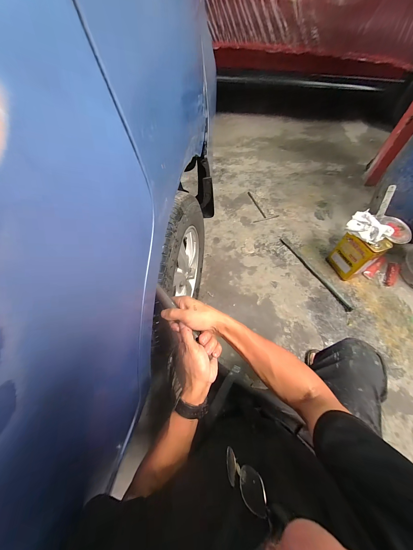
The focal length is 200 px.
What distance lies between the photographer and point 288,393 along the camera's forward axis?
14.87 inches

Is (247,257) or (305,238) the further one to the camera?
(305,238)

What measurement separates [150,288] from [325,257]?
1261 millimetres

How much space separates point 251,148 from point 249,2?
0.90 meters

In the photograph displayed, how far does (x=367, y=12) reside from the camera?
133.0 centimetres

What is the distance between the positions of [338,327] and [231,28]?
2283 mm

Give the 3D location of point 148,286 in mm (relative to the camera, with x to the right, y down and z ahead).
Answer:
(-100, 20, 352)

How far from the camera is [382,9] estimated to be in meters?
1.29

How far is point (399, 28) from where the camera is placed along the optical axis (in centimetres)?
133.4

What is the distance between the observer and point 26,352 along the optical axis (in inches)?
6.53

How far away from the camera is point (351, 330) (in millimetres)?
1012

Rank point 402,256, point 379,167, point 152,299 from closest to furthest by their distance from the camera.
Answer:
point 152,299 → point 402,256 → point 379,167

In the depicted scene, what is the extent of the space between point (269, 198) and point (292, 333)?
106.0 centimetres

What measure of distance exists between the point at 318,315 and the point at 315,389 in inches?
31.38

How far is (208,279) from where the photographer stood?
47.43 inches

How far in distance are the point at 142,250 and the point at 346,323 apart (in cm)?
112.2

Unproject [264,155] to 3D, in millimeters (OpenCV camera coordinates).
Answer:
(570, -1173, 1994)

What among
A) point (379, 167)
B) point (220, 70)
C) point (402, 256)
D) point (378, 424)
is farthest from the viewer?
point (220, 70)

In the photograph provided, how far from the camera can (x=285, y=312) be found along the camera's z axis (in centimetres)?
105.6

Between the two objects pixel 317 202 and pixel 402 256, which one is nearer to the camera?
pixel 402 256

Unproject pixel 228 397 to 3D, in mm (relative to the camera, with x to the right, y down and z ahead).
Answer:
(61, 338, 560)

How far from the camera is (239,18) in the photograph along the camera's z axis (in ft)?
4.97

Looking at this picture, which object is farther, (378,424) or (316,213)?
(316,213)
